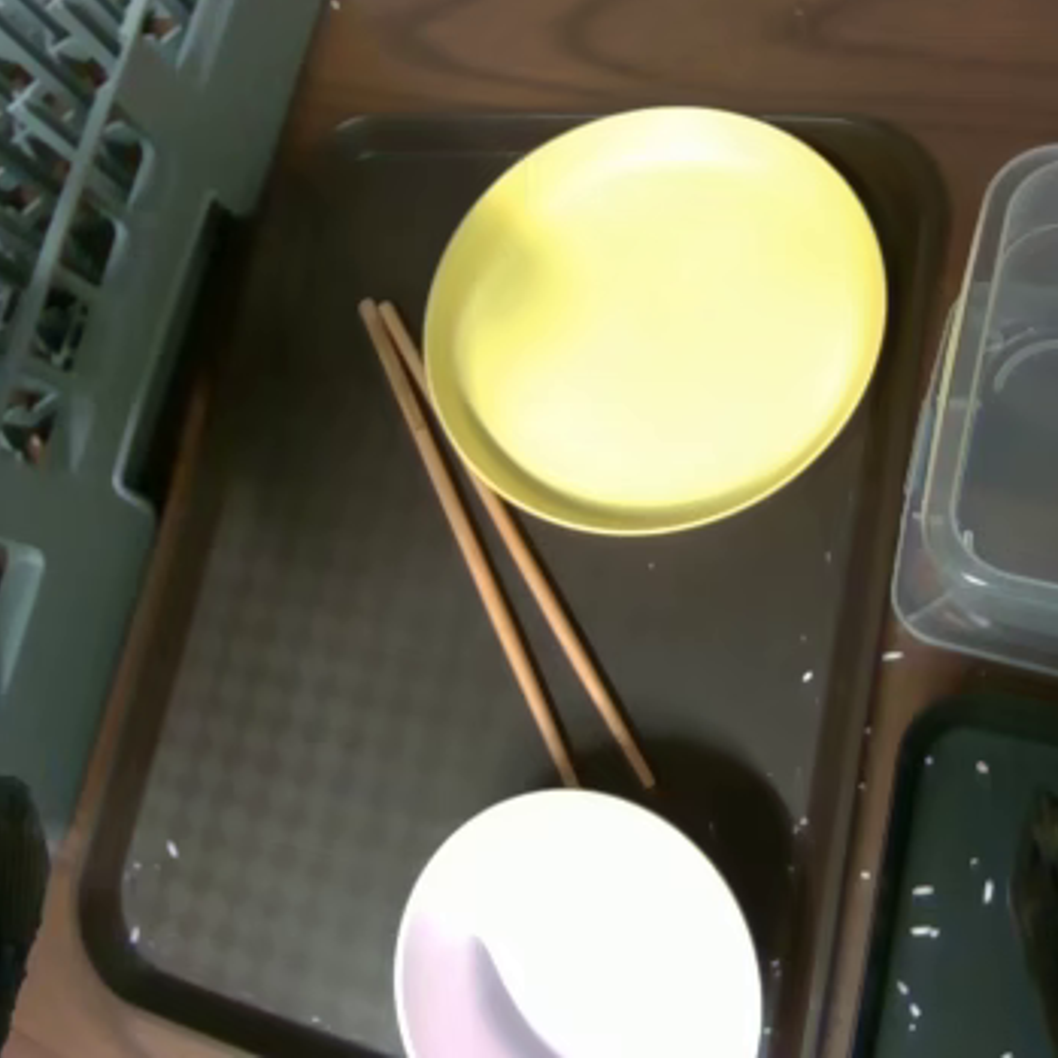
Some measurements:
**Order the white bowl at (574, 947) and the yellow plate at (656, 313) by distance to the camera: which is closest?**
The white bowl is nearer the lens.

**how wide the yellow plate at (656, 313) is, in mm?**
184 mm or so.

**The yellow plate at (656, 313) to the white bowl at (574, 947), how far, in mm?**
Looks like 248 mm.

